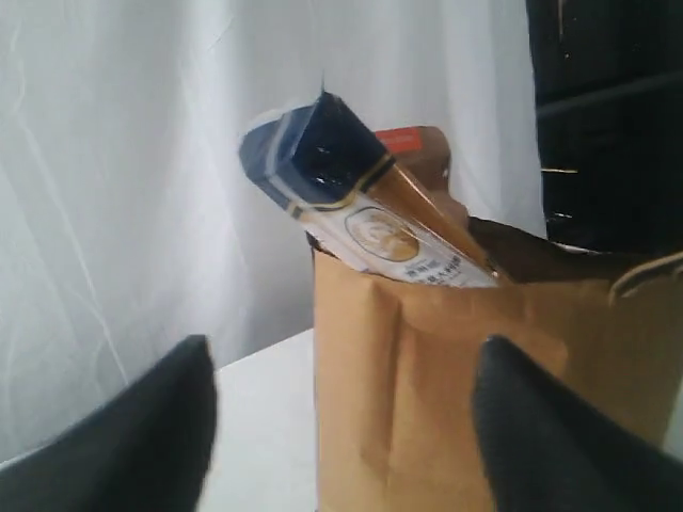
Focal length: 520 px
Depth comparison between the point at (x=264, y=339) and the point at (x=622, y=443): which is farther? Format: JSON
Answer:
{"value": "point at (x=264, y=339)"}
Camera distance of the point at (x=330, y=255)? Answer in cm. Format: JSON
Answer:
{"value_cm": 31.9}
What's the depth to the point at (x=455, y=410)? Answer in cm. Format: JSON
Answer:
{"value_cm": 29.7}
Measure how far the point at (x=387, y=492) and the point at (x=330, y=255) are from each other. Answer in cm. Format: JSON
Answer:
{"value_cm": 15.1}
